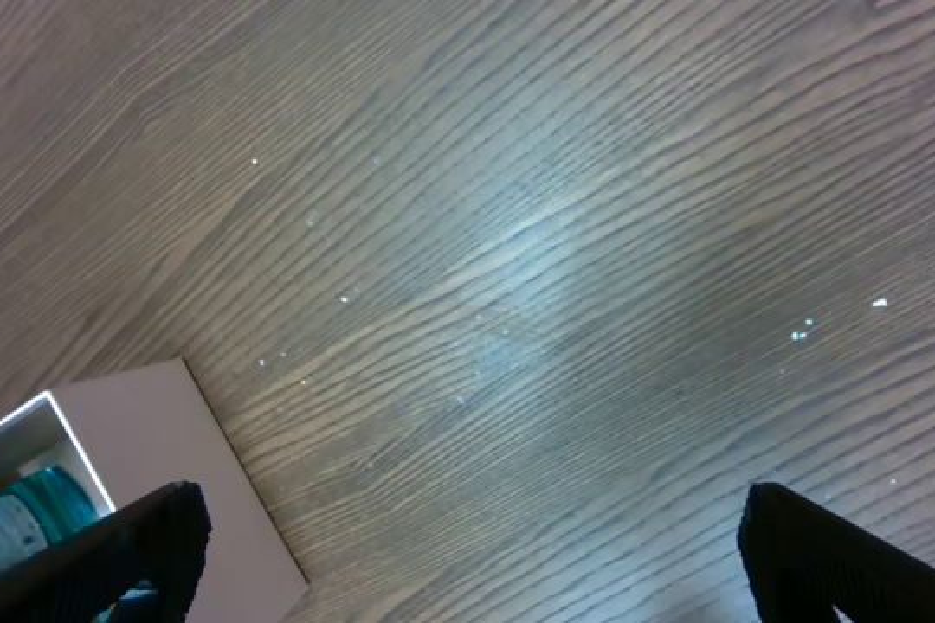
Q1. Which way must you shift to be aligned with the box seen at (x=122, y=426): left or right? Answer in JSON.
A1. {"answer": "left"}

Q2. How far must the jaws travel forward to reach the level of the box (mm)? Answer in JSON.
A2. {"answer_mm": 194}

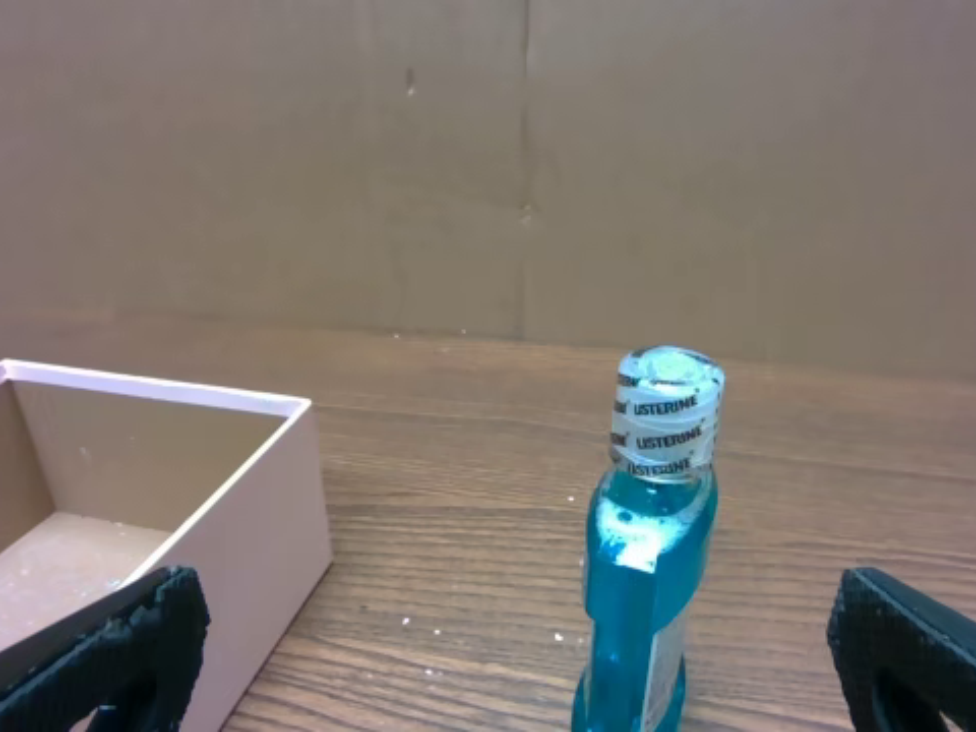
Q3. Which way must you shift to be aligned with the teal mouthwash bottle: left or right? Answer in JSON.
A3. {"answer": "right"}

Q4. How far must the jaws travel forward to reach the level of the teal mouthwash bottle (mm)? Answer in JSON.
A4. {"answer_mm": 89}

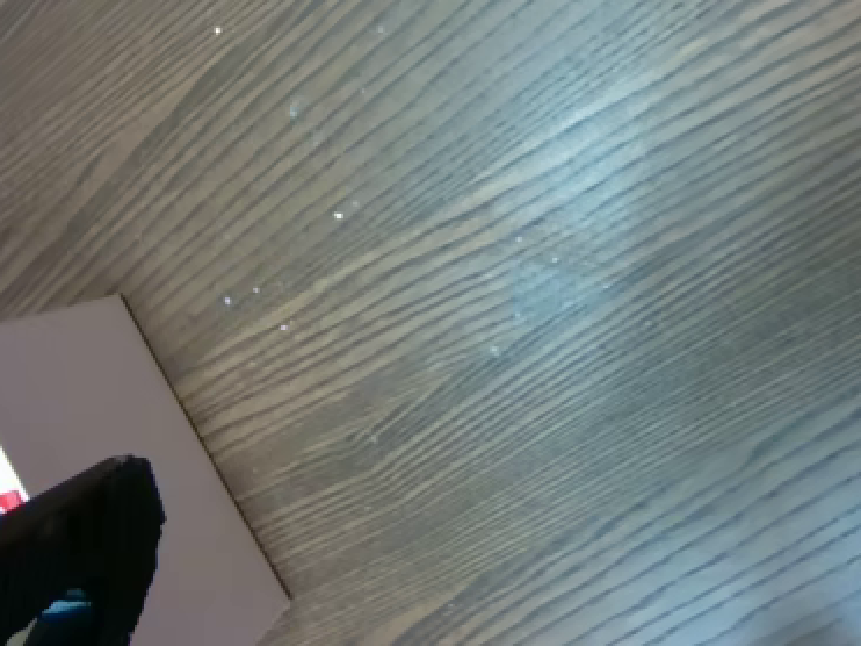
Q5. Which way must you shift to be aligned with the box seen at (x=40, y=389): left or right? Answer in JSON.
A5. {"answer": "left"}

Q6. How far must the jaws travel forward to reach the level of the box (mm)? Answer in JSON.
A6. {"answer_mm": 191}

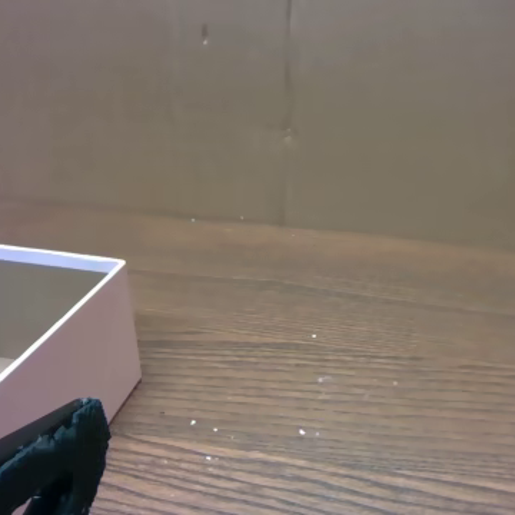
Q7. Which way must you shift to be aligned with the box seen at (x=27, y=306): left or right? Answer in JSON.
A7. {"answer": "left"}

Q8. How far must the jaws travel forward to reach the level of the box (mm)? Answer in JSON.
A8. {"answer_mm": 217}

